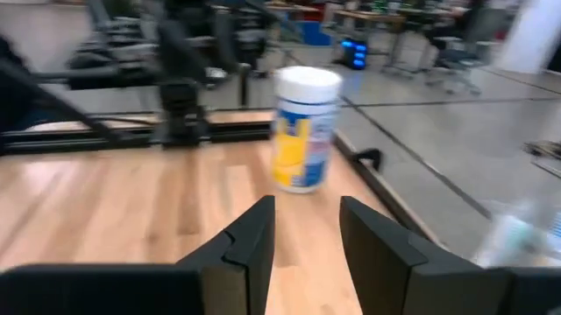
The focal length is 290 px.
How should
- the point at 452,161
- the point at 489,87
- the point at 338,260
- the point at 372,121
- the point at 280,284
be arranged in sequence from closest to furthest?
the point at 280,284 < the point at 338,260 < the point at 452,161 < the point at 372,121 < the point at 489,87

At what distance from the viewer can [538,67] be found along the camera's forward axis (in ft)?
15.058

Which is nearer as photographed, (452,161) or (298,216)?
(298,216)

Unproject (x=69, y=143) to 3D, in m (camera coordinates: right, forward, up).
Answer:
(-0.450, 0.603, 0.033)

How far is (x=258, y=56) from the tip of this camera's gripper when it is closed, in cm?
31.4

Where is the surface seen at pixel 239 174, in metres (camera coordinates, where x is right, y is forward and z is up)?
(-0.082, 0.572, -0.033)

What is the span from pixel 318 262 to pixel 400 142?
245.6 centimetres

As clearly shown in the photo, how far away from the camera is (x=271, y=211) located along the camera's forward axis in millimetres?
91

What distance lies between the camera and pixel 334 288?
369mm

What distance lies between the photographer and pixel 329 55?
532.4cm

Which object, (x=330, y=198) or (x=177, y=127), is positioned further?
(x=177, y=127)

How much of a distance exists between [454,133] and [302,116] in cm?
296.0

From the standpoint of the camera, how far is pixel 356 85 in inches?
158.25

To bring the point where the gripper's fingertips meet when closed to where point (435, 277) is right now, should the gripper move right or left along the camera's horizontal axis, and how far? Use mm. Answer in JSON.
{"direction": "right", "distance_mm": 17}

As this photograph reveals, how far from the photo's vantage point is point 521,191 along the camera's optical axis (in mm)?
2073

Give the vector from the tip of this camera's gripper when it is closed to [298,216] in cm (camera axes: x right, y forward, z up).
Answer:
(2.0, 37.1, -8.0)

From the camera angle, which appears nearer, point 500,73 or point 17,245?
point 17,245

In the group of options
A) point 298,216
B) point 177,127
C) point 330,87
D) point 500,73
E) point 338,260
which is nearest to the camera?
point 338,260

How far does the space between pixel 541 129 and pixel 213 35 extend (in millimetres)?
3983

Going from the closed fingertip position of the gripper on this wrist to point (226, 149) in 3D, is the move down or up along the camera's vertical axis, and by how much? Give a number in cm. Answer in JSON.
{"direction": "up", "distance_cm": 3.9}

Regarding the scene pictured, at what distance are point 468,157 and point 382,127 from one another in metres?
0.795

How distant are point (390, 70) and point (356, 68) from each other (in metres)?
0.589

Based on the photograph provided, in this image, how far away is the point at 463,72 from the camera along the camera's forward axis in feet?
14.462

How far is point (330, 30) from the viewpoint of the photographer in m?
5.834

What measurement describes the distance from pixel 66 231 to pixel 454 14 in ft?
16.319

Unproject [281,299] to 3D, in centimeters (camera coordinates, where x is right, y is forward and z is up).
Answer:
(0.2, 35.1, -17.5)

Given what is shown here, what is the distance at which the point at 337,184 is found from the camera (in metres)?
0.566
